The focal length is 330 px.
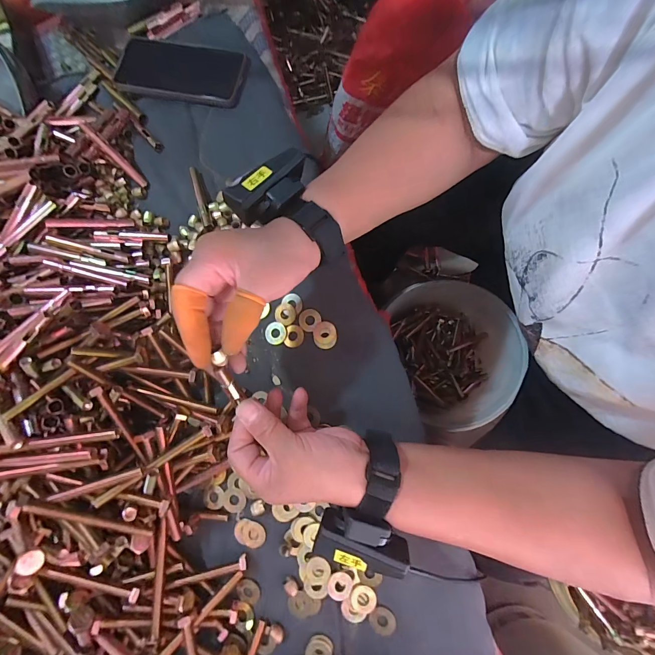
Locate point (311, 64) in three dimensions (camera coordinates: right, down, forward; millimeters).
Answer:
(-45, -734, 910)

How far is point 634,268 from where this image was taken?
220mm

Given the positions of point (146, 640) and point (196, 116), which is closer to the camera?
point (146, 640)

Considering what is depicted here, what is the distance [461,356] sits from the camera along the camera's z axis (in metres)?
0.65

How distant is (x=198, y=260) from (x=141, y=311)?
171mm

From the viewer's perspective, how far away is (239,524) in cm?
33.2

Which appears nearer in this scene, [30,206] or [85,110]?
[30,206]

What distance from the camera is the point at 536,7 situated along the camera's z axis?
20.7 cm

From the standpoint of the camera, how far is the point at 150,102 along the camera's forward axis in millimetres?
417

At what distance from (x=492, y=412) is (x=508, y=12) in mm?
513

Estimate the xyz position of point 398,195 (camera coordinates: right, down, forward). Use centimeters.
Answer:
(6.6, -12.2, 30.2)

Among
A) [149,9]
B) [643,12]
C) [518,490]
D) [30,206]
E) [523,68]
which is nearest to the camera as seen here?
[643,12]

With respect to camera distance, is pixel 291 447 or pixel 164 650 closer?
pixel 291 447

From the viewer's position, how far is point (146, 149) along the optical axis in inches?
16.31

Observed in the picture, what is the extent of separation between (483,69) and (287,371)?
0.31 m

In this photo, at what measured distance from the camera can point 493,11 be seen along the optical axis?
23.9 cm

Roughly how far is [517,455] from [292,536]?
0.23 meters

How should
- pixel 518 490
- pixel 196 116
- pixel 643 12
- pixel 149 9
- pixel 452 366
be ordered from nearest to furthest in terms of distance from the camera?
pixel 643 12 → pixel 518 490 → pixel 196 116 → pixel 149 9 → pixel 452 366

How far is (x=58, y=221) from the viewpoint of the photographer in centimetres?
36.0

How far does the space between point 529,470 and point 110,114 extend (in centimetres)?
58.8

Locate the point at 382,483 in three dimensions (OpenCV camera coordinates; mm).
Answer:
(40, 113, 236)

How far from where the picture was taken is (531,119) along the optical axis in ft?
0.81

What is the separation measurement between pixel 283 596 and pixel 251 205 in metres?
0.37
